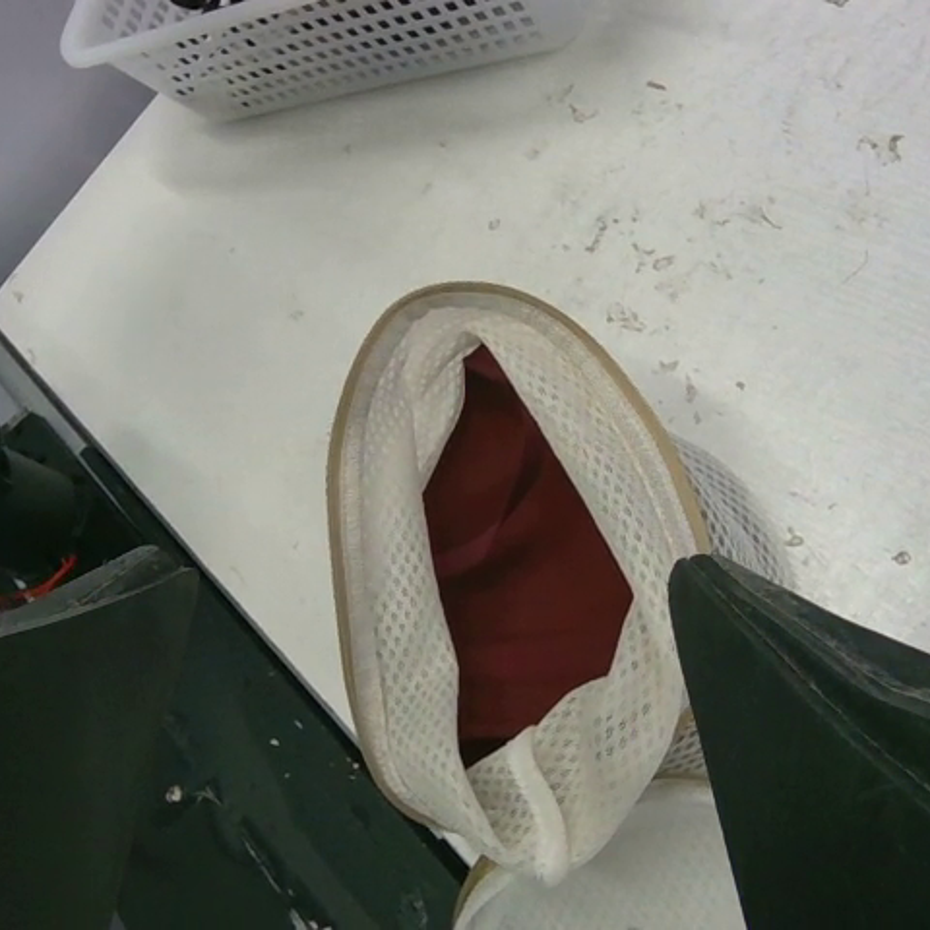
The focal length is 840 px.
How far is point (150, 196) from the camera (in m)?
0.61
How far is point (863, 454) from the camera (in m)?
0.32
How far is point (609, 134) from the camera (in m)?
0.44
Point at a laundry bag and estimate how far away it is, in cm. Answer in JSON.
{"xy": [520, 514], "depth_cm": 33.0}
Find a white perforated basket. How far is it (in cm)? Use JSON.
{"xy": [258, 57], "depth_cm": 50.0}
